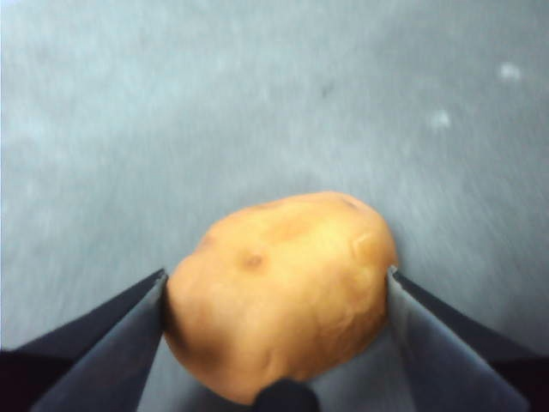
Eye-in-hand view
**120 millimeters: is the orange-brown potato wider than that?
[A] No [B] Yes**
A

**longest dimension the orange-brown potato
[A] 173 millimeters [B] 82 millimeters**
B

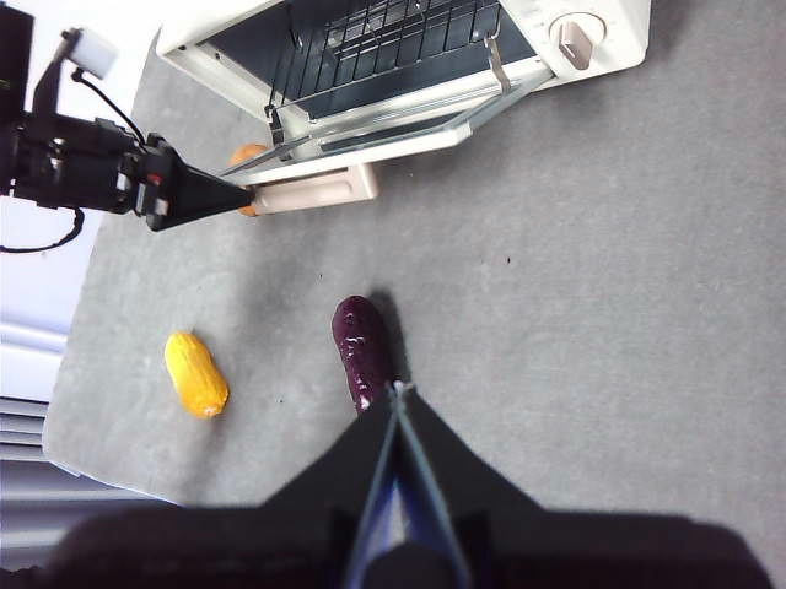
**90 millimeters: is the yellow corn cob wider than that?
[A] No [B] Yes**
A

